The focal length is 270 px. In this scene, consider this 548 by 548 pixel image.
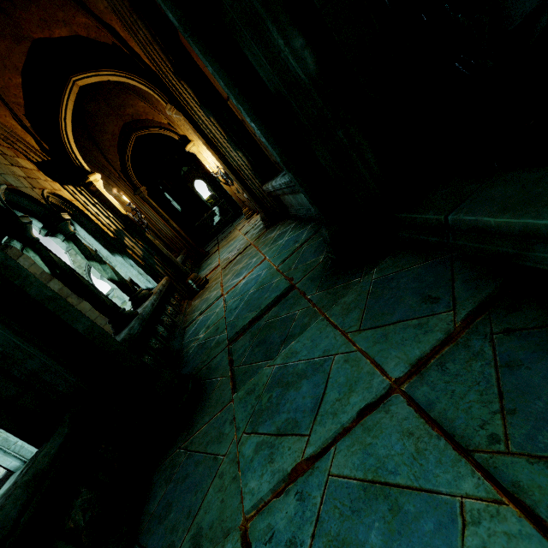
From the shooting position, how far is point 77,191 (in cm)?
538

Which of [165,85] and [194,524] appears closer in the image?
[194,524]

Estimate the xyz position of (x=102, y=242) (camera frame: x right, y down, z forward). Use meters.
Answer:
(-3.29, -0.60, 5.26)

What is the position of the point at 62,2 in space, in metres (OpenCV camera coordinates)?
(-3.48, -4.49, 4.52)

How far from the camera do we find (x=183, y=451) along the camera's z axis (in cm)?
214

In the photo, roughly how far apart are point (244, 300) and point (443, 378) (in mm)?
2733

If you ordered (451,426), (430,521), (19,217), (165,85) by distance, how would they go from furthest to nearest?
(165,85) → (19,217) → (451,426) → (430,521)

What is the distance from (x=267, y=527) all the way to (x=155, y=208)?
9953 mm

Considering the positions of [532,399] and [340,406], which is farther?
[340,406]

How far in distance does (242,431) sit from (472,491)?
1.28 m

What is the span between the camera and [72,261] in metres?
31.9

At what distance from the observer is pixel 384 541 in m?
0.95

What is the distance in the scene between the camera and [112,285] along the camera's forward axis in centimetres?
2698

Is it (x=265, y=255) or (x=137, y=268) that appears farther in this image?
(x=137, y=268)

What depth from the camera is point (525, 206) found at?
1.38 metres

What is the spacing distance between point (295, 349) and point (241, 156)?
4.82 metres

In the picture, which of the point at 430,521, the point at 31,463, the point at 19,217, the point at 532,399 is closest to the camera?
the point at 430,521

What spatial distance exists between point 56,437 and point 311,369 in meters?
1.76

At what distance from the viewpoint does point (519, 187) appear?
151 centimetres

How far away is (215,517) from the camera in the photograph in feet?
4.89

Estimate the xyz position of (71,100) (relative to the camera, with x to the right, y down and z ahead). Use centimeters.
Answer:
(-391, -334, 529)

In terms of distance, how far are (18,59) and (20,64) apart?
71 mm

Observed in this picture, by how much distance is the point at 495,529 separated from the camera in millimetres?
808
